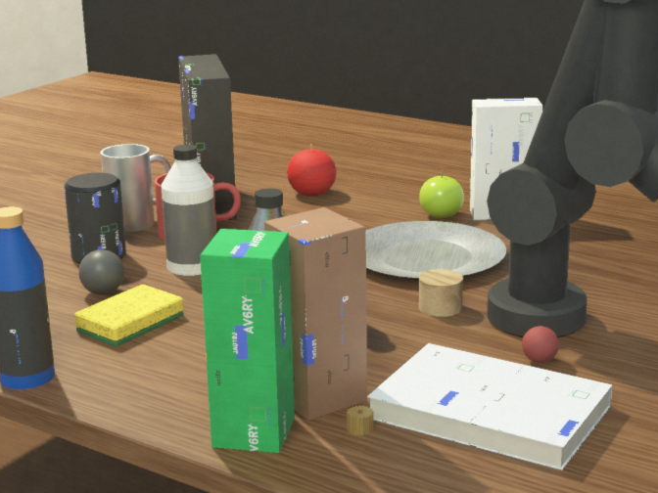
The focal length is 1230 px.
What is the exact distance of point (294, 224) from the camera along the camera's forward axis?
3.962 ft

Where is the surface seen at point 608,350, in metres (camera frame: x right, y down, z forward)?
(0.311, 0.116, 1.369)

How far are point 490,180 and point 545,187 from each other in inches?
16.64

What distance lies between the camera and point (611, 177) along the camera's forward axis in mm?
1262

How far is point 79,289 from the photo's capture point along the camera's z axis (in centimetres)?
156.0

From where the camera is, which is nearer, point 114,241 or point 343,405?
point 343,405

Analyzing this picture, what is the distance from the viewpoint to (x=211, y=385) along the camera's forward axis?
1159mm

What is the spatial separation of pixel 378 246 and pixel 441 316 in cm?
22.6

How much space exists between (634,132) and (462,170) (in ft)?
2.525

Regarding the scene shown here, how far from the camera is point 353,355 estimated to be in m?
1.239

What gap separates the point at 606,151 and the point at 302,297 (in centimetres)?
35.0

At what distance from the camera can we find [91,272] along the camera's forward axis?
150.9cm

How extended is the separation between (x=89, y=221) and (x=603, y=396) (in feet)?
2.374

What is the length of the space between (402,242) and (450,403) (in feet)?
1.652

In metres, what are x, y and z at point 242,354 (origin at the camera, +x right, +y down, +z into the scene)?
(-0.081, 0.101, 1.141)

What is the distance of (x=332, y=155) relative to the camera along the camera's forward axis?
209.2 cm

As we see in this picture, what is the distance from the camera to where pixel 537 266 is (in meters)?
1.390

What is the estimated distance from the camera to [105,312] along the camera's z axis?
1430 mm

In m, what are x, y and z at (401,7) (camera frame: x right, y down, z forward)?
(0.133, -0.438, 2.245)
